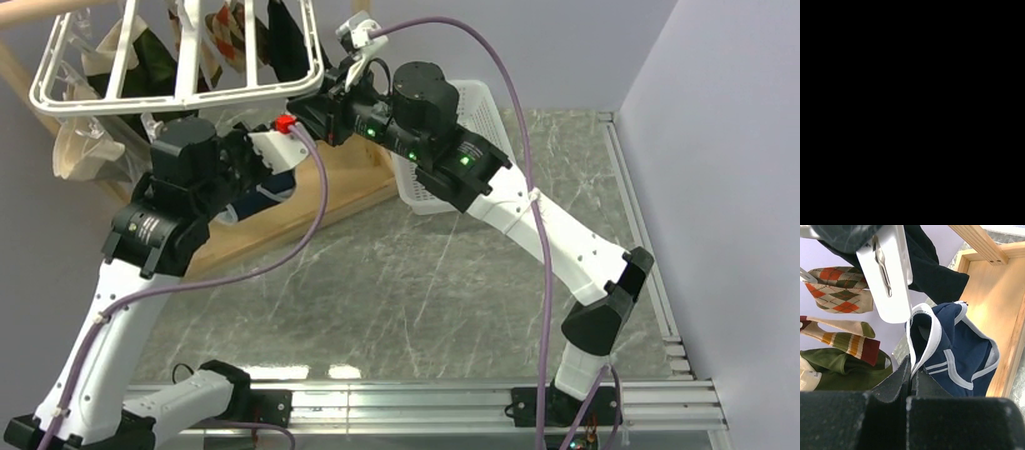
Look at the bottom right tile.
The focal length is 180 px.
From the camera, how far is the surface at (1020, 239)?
around 43.2 cm
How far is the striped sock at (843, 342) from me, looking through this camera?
around 42.1 cm
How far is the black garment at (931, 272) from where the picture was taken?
around 28.8 cm
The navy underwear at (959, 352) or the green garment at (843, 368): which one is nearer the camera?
the navy underwear
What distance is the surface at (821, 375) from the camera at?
around 39.6 cm
